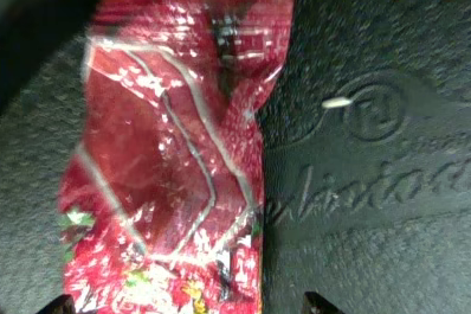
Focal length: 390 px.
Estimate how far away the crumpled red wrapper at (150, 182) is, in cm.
10.7
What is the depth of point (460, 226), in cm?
10.4
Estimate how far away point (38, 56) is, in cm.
10.1
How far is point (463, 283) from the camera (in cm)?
11.0
